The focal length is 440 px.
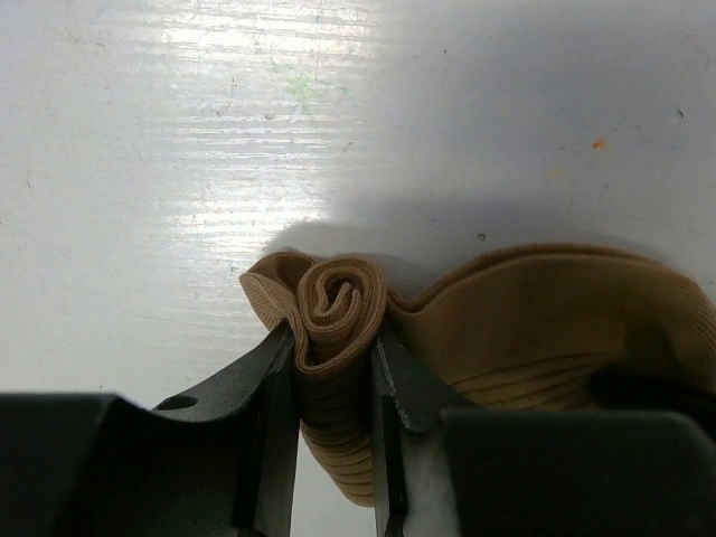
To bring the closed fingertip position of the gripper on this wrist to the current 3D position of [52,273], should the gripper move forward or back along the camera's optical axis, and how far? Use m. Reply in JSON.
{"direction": "forward", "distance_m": 0.021}

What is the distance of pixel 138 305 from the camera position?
6.77 inches

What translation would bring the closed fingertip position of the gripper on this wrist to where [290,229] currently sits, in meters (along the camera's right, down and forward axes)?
(-0.017, -0.032, 0.002)

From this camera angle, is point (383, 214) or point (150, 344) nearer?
point (383, 214)

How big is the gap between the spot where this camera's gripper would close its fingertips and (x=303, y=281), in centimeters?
2.4

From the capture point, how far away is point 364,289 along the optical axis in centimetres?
13.4

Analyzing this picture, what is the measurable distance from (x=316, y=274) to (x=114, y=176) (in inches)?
3.17

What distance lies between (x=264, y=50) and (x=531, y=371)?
0.135 m

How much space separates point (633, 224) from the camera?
0.449ft

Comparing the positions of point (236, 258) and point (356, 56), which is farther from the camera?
point (236, 258)

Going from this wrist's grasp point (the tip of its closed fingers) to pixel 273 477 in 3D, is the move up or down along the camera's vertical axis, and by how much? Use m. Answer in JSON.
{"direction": "down", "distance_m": 0.021}

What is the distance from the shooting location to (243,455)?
6.3 cm

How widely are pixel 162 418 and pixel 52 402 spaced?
0.033 ft

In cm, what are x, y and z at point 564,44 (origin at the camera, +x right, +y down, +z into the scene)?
(5.7, -6.2, 11.9)

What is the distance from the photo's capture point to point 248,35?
0.419 feet

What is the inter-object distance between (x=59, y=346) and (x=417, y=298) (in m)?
0.154

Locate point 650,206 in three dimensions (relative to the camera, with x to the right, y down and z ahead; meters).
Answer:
(0.091, -0.020, 0.134)

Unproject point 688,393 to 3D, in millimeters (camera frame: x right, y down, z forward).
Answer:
(102, 37, 132)

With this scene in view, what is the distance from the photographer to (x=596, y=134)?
5.02 inches

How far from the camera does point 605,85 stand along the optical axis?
0.401ft

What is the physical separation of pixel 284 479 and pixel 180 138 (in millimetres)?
109

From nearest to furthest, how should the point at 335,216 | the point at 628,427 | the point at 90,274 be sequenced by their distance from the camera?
the point at 628,427 → the point at 335,216 → the point at 90,274

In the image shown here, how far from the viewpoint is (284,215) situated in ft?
0.490

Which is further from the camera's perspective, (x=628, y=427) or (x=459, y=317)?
(x=459, y=317)

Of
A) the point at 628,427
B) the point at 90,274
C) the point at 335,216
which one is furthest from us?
the point at 90,274

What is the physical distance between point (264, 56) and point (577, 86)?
0.091m

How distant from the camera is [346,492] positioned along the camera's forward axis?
0.493 ft
